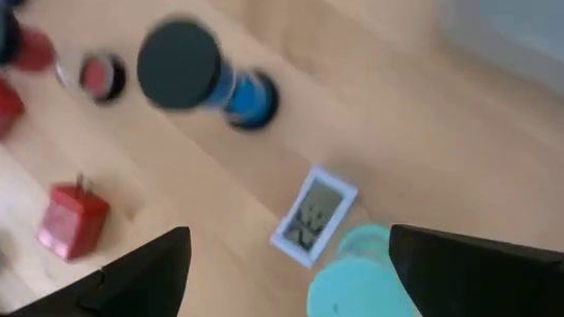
Input: Do we move right or left to line up with the teal round cap near (360, 301)? Format: JSON
Output: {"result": "right"}
Input: camera view, up or down, to get the fingers pointed at the teal round cap near (360, 301)
Format: JSON
Output: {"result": "down"}
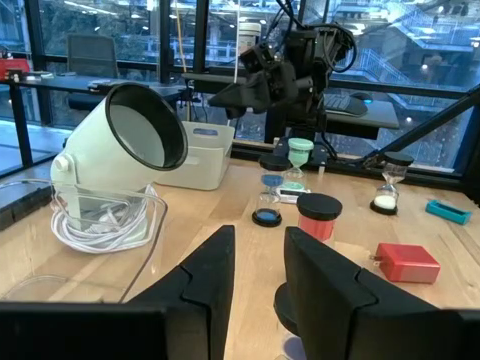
Input: Do we move right or left to line up with the red plug block near (408, 265)? Format: JSON
Output: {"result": "right"}
Input: camera view, up or down, to get the fingers pointed at the red plug block near (408, 265)
Format: JSON
Output: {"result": "down"}
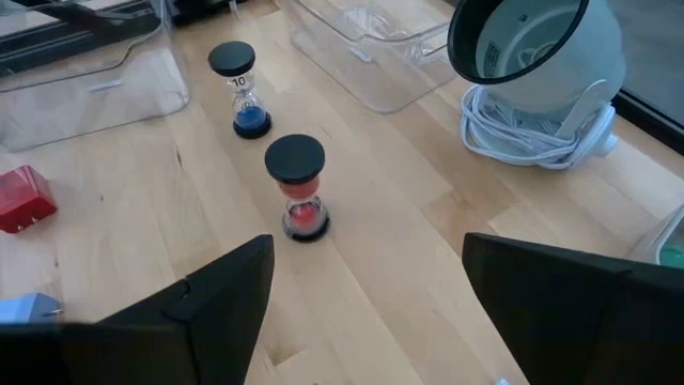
Input: Do we move right or left to line up with the red charger? Format: JSON
Output: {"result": "left"}
